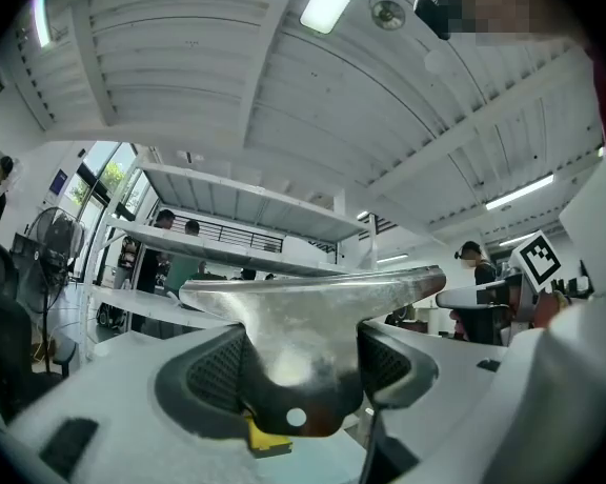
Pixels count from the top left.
(1) How far into the scene is the point at x=270, y=165, counting from the camera?
Solution: 1.80 metres
(2) How much distance separates the camera from the blade near x=324, y=308?
Solution: 0.08 metres
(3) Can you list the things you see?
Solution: I see a shiny metal object, white shelves, a black fan, several people, ceiling lights and a black-and-white square marker.
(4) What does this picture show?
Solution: It shows a wide-angle view of a busy indoor workspace with a shiny metal piece close to the camera, empty white shelving behind it and people in the background.
(5) What's the distance from my viewpoint to the point at x=423, y=183?
Solution: 2.09 metres
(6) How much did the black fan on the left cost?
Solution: I can't tell its price from a photo.
(7) Figure out whether the point at x=287, y=172 or the point at x=350, y=268 is nearer the camera.
Solution: the point at x=350, y=268
